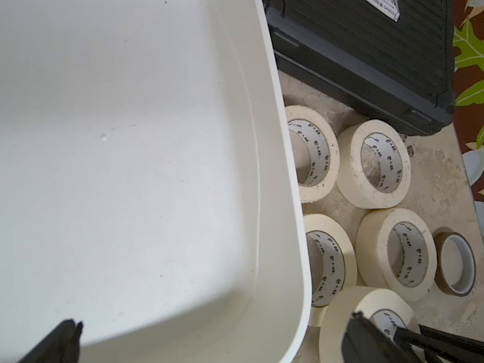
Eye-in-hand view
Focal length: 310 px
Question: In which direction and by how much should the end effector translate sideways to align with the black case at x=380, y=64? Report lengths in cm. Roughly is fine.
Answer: right: 21

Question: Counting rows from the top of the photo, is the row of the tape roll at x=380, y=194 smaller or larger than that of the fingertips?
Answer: Smaller.

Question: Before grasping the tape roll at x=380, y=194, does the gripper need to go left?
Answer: No.

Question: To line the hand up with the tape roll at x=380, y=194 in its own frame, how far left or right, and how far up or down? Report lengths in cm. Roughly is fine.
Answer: right: 22 and down: 14

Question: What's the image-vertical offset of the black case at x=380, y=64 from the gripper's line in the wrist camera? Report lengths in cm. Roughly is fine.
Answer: up: 1

